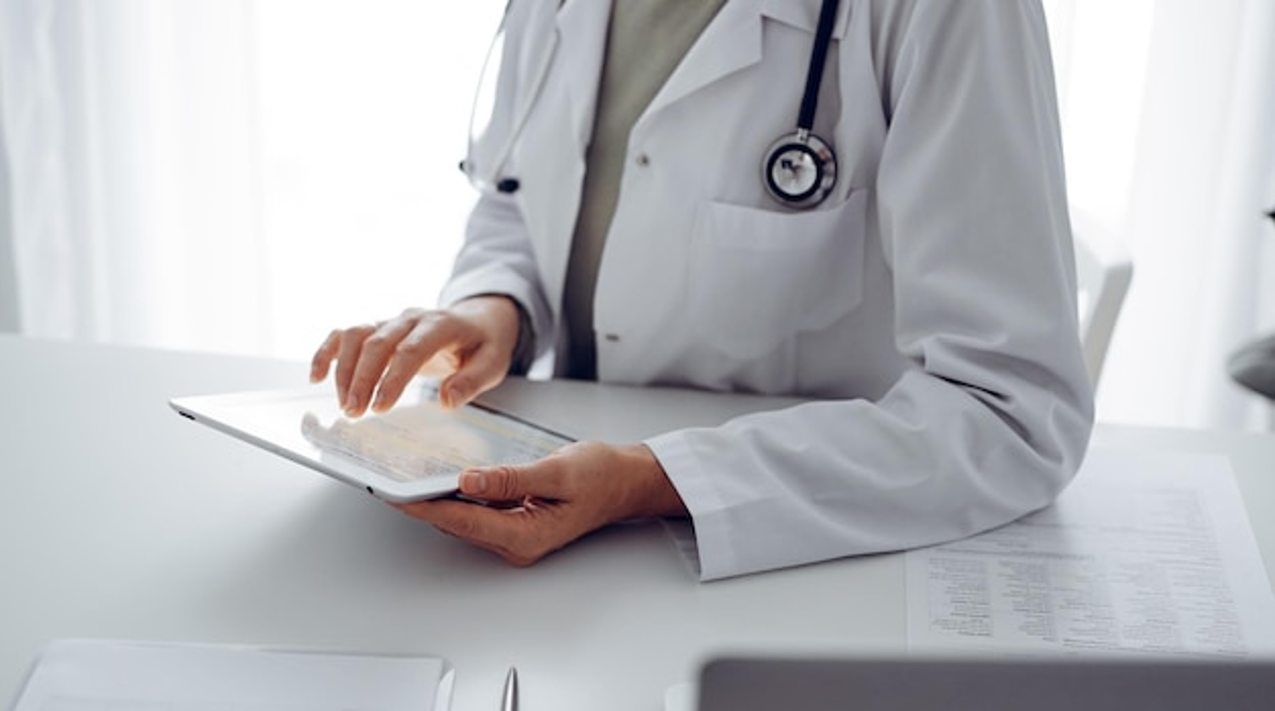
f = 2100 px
the stethoscope chest piece seen at <799, 170> depth - 1.3 meters.
lens-to-surface at <1013, 434> distance - 1.1 meters.
the surface at <821, 304> ↔ the tablet seen at <373, 441> distance - 0.3 meters.
the tablet seen at <373, 441> camera range - 1.2 meters.
